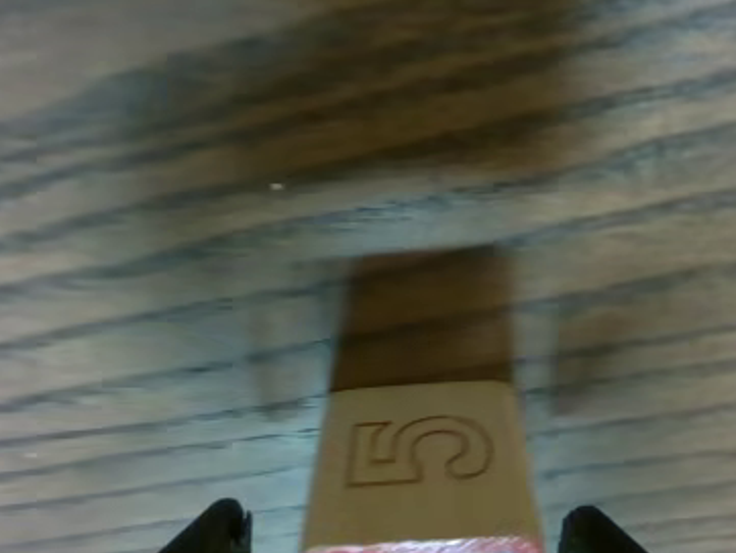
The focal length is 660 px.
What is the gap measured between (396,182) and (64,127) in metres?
0.043

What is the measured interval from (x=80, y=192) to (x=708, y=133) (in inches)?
3.26

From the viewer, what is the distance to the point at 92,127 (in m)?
0.088

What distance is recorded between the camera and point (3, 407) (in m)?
0.111

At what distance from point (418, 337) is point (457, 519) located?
0.094 ft

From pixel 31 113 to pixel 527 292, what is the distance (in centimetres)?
7.0

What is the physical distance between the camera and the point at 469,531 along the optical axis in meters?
0.078

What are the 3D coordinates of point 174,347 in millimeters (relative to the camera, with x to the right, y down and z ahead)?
(-29, 11, 103)

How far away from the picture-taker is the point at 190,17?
3.16 inches

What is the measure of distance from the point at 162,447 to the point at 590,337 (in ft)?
0.238

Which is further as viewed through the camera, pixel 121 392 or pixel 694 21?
pixel 121 392

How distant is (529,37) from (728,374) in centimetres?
6.1

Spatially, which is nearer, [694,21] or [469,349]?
[694,21]

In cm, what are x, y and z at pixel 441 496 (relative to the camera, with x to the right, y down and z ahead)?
(0.9, 2.8, 8.3)

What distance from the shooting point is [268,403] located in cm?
10.7

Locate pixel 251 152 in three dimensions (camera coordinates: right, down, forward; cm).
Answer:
(-1.5, -1.6, 8.8)

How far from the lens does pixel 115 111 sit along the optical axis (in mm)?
86

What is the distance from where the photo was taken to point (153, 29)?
0.081m

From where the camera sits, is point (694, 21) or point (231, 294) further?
point (231, 294)

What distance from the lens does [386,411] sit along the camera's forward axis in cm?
9.9

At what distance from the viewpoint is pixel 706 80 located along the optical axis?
0.079m
